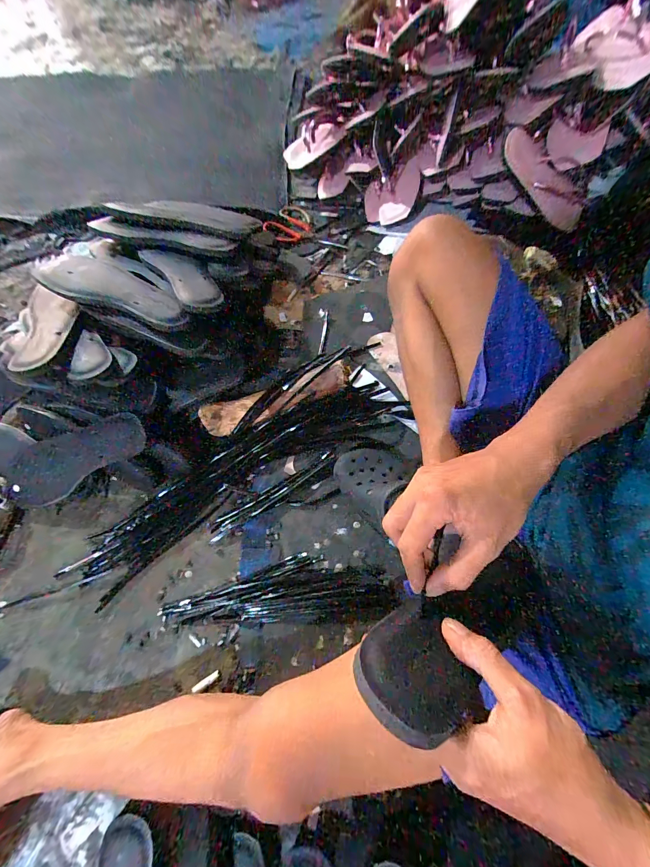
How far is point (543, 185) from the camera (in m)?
0.634
